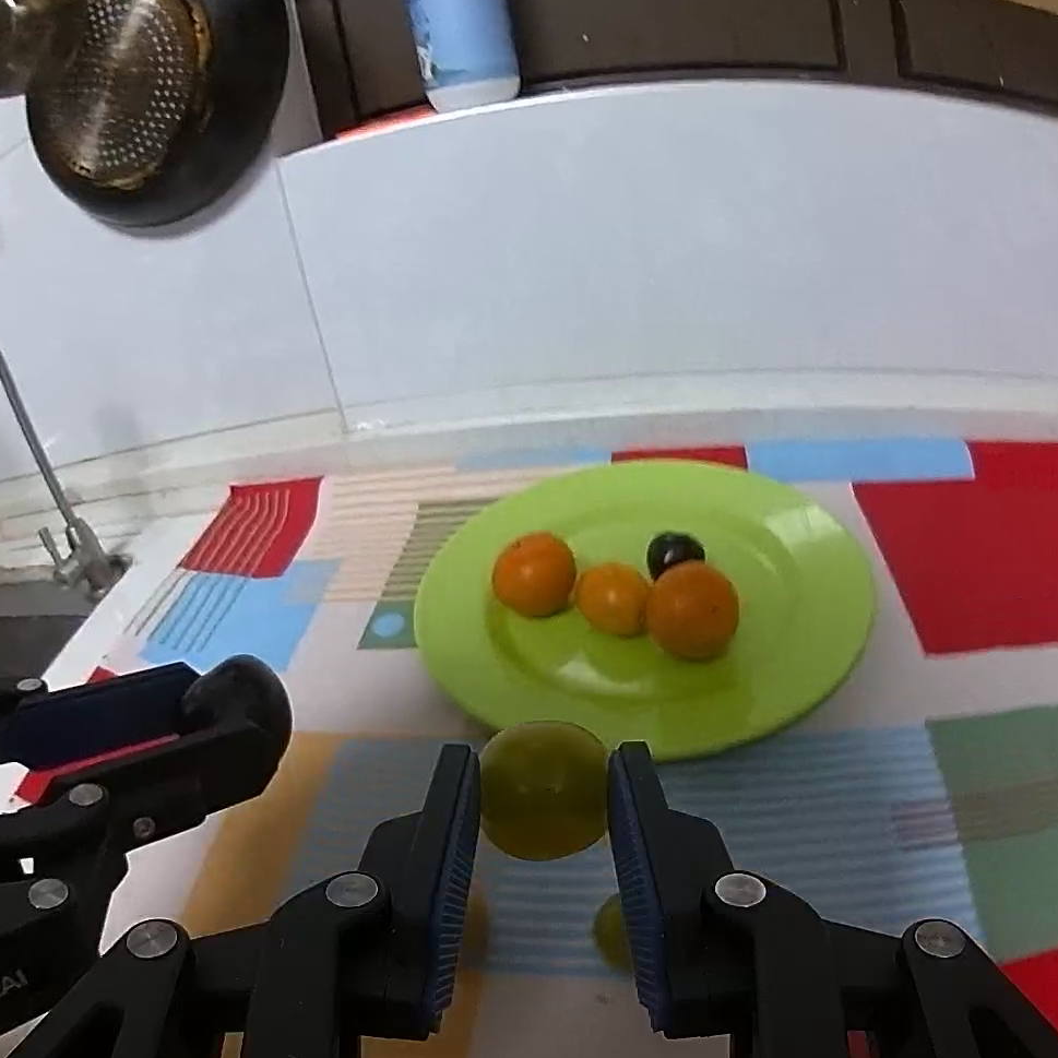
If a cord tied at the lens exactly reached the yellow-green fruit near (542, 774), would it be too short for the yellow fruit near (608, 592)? yes
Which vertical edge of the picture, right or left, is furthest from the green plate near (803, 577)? left
